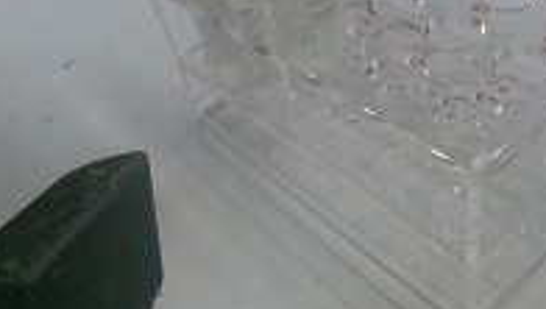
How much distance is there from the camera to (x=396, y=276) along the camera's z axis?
0.20m

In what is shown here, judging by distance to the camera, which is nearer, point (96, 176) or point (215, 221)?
point (96, 176)

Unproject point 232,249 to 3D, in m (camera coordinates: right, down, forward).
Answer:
(-0.014, 0.034, 0.221)

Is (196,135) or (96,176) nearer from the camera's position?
(96,176)

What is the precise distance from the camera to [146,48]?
32.3 cm

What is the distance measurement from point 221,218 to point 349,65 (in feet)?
0.30

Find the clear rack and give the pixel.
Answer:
[419, 118]

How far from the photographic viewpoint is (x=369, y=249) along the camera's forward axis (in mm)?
207

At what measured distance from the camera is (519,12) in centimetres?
16.8

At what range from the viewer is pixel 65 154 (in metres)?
0.28

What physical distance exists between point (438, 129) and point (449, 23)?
4.4 centimetres

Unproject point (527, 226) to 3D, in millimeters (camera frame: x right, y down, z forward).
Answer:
(87, 25, 196)

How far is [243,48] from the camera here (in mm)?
197

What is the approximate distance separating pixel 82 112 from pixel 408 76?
18.4cm

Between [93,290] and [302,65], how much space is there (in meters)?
0.11

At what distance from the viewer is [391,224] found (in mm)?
212

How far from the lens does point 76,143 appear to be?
281mm
